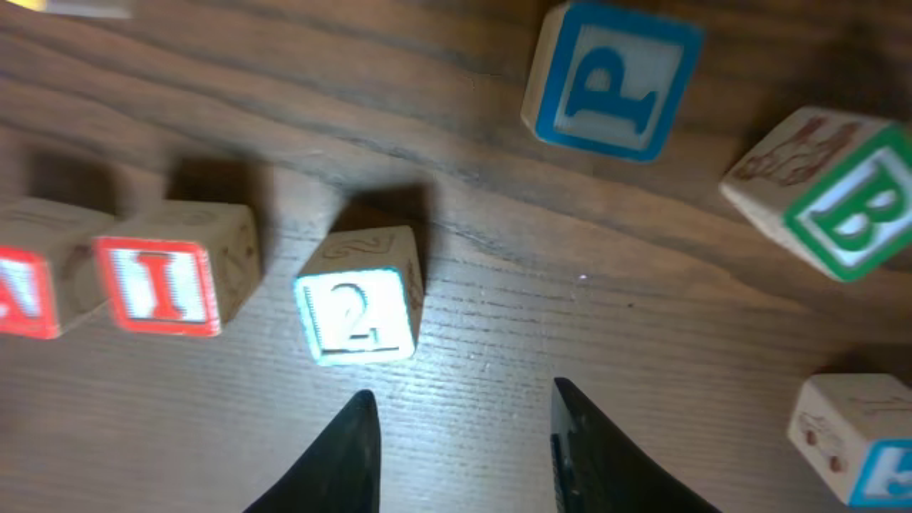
I need the approach-axis distance from the fingertips to the blue-edged block at (616,54). 0.034 m
Would you need to slide right to line up with the blue-edged block at (616,54)? Reply YES or NO. YES
How big a vertical shift, in the end effector's frame, aims the gripper at the blue-edged block at (616,54)? Up 0.069 m
